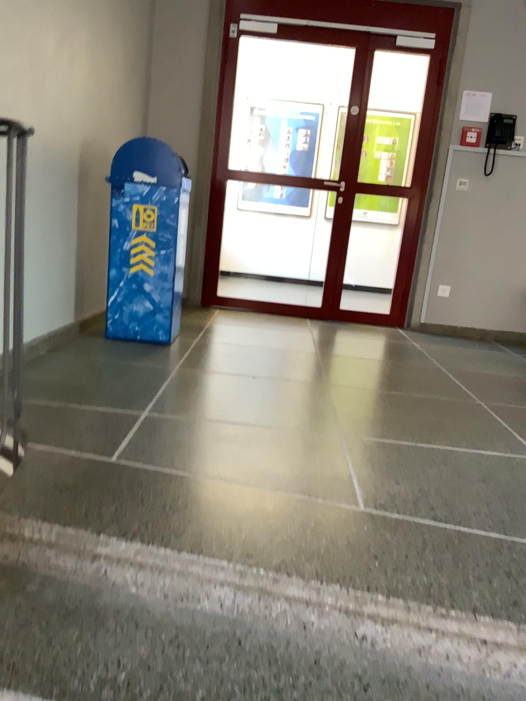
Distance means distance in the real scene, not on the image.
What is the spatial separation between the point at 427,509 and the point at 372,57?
3893 millimetres

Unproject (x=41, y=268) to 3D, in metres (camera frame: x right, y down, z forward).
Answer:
(-0.99, -0.33, 2.62)

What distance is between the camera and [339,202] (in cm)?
452

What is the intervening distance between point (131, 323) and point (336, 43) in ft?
8.99

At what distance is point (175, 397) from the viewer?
235cm

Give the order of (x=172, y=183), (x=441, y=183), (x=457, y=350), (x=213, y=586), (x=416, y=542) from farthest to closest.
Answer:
1. (x=441, y=183)
2. (x=457, y=350)
3. (x=172, y=183)
4. (x=416, y=542)
5. (x=213, y=586)

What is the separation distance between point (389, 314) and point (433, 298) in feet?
1.20

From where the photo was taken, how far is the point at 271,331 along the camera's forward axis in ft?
13.0

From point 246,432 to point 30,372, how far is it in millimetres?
1020

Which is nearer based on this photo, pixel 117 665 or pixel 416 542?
pixel 117 665

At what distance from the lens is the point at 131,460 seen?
1761 millimetres

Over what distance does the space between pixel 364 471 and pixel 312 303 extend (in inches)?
124

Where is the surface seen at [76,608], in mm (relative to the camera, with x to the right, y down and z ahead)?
(-420, 602, 1329)

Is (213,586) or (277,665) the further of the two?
(213,586)

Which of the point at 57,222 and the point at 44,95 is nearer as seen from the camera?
the point at 44,95

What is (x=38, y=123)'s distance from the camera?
2.54 meters

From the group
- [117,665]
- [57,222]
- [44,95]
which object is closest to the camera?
[117,665]

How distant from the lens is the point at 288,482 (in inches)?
67.0

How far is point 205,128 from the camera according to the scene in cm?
450

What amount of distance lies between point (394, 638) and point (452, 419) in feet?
4.40

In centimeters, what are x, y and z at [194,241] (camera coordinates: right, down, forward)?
(-54, -81, 466)

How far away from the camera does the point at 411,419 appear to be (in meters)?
2.40

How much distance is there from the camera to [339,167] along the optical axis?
4.53 metres
